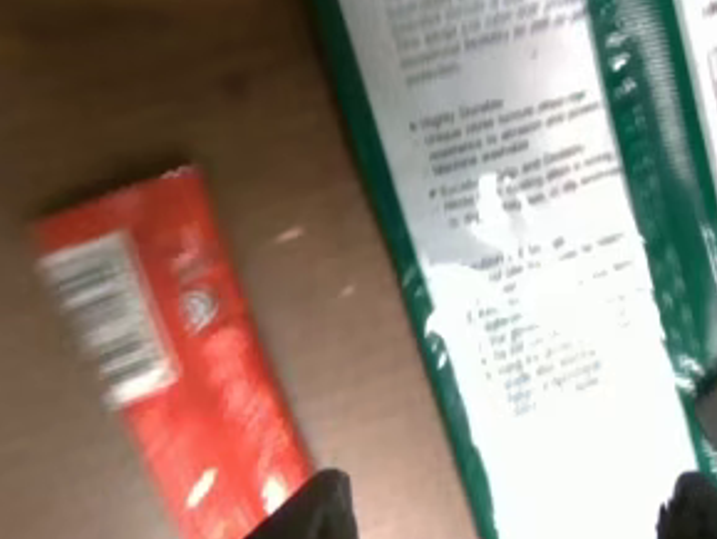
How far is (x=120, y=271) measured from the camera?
174 mm

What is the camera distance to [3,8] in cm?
17.6

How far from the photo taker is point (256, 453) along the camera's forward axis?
178 mm

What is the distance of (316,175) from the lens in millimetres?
185

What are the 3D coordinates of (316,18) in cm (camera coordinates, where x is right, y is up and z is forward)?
(-0.9, 5.6, 18.1)

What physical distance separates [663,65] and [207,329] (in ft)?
0.391

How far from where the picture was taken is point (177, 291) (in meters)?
0.174

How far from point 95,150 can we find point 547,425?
0.385ft

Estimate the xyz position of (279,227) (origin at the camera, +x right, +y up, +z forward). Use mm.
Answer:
(-17, 9, 185)

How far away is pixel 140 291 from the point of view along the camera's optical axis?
173 millimetres

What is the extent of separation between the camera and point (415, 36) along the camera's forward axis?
178 millimetres

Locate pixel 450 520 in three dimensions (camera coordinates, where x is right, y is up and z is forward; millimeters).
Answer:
(22, -60, 194)

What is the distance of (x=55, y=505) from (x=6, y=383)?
28 millimetres

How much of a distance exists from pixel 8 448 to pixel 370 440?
0.245 feet

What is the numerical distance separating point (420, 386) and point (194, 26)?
9.5 cm

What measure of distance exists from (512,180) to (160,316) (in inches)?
3.18

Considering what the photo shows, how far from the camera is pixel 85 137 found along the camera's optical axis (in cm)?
17.9

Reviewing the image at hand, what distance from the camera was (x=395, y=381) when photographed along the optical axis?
19.1cm
